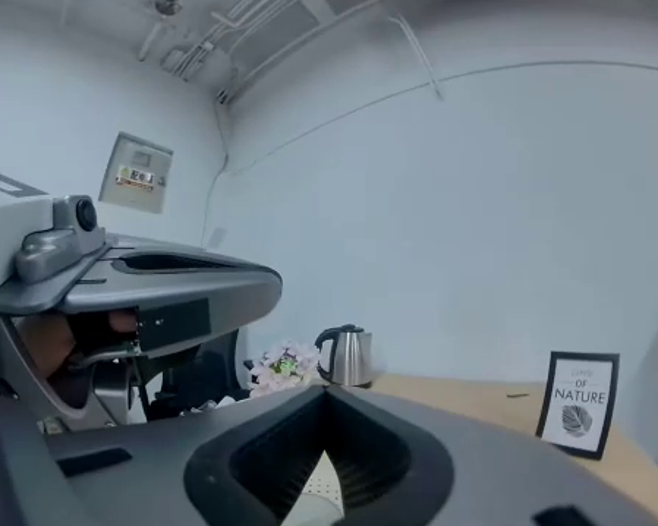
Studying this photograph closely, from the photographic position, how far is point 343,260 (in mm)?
1040

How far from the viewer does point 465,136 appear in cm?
78.9

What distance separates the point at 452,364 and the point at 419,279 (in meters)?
0.352

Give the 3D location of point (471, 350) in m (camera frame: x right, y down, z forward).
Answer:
(0.527, 0.315, 0.699)

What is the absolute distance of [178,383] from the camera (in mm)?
862

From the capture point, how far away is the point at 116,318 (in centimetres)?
5.9

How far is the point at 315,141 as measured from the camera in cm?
123.1

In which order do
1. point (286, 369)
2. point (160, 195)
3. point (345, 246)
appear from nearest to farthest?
point (286, 369)
point (345, 246)
point (160, 195)

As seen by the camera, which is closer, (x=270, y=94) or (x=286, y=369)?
(x=286, y=369)

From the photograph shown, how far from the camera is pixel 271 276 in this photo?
0.108m

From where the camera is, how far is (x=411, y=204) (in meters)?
0.898

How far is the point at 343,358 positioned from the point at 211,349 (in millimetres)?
830

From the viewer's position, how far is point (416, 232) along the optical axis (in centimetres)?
87.1

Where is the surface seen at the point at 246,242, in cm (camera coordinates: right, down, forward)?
(-56.5, -14.7, 146.9)

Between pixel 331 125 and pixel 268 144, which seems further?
pixel 268 144

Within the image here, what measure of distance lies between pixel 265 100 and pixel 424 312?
191.6cm

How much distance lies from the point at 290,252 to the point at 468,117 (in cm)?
109.0

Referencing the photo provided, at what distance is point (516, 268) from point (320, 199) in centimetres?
93.7

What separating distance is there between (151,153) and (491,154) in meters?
2.044

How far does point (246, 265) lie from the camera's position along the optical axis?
0.362 ft

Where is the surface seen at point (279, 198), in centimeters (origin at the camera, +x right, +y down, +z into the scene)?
(-30.7, -40.5, 133.8)

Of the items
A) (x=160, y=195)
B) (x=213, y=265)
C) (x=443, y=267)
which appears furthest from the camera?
(x=160, y=195)

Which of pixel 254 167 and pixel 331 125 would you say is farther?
pixel 254 167
